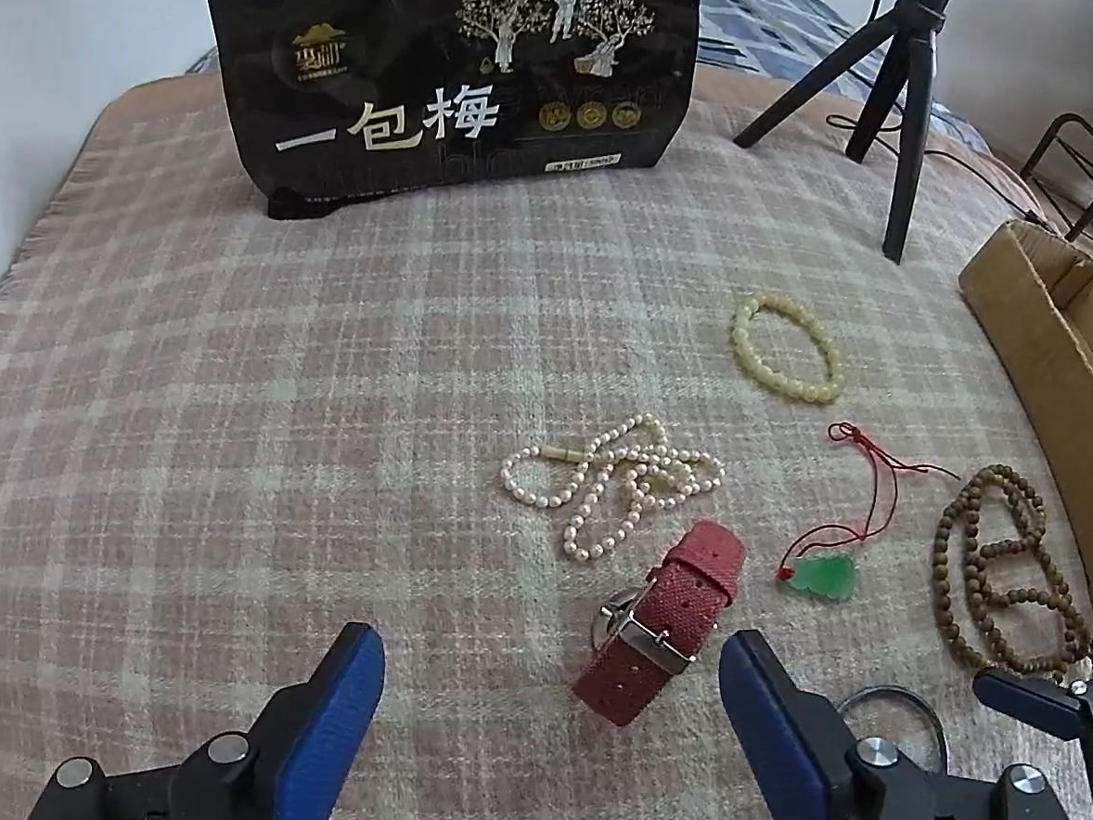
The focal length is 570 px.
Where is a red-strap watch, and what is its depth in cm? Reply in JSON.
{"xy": [660, 624], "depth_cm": 13.3}
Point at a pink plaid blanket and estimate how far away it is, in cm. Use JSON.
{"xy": [265, 421], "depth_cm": 20.2}
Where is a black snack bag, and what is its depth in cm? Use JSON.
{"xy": [460, 58], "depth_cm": 21.3}
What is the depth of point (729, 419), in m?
0.225
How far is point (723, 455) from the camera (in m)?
0.217
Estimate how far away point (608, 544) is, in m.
0.194
